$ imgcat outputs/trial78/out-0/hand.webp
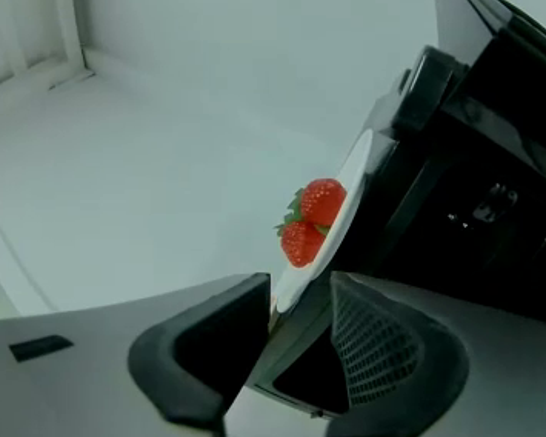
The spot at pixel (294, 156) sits 91.9 cm from the camera.
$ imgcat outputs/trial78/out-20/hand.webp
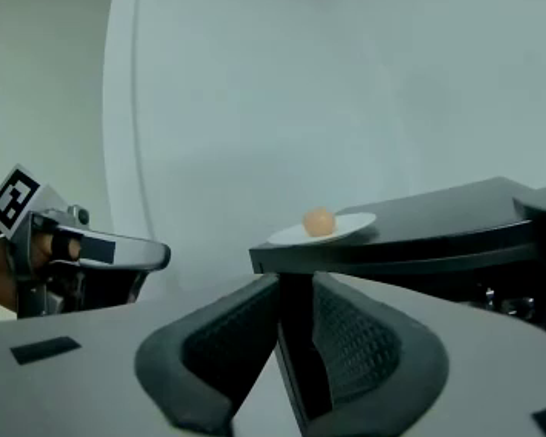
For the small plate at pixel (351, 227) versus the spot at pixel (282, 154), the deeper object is the spot at pixel (282, 154).
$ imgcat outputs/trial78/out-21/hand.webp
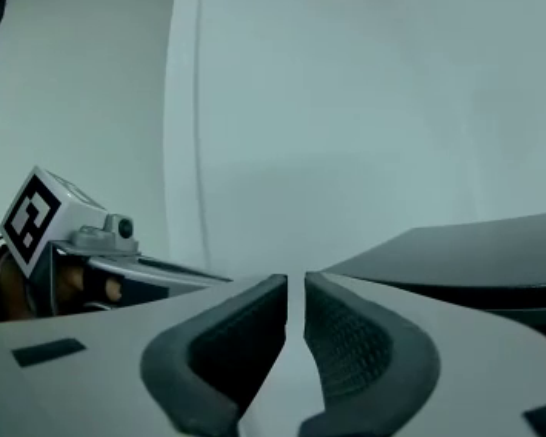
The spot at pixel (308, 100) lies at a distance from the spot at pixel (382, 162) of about 34.5 cm.
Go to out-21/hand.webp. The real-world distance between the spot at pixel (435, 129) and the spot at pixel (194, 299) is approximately 100.7 cm.
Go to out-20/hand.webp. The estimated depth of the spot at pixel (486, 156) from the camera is 52.6 cm.
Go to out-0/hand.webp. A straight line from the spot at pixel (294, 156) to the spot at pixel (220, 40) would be 53.6 cm long.
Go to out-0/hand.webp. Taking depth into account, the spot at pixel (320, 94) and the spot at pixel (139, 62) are 97.1 cm apart.
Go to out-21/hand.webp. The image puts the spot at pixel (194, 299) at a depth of 8.9 cm.
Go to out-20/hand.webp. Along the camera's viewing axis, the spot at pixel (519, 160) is 43.9 cm out.
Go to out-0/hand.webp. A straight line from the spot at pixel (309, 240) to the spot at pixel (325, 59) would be 66.1 cm long.
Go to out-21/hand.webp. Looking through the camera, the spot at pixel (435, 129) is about 74.1 cm away.
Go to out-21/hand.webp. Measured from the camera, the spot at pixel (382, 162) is 75.1 cm away.
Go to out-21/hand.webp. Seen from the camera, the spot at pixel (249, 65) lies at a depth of 67.5 cm.
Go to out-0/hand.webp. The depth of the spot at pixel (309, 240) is 16.2 cm.
